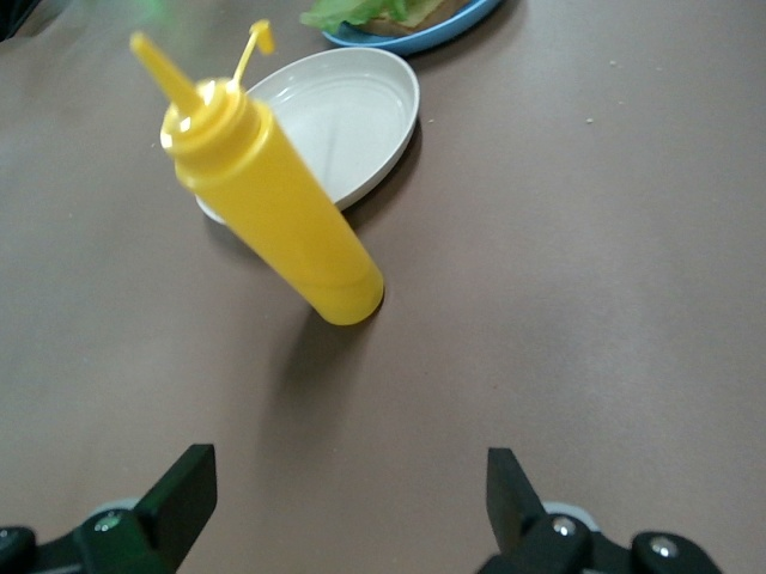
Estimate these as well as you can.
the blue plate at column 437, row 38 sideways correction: right by 5.6 cm
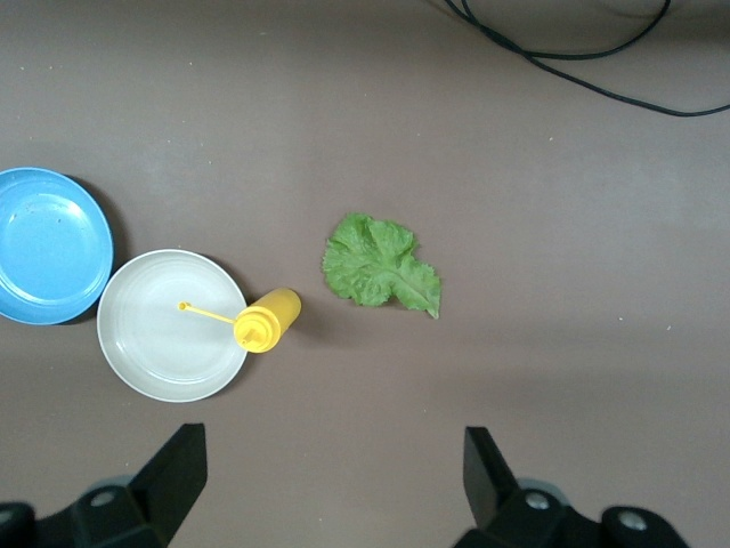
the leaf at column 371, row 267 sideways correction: right by 1.9 cm
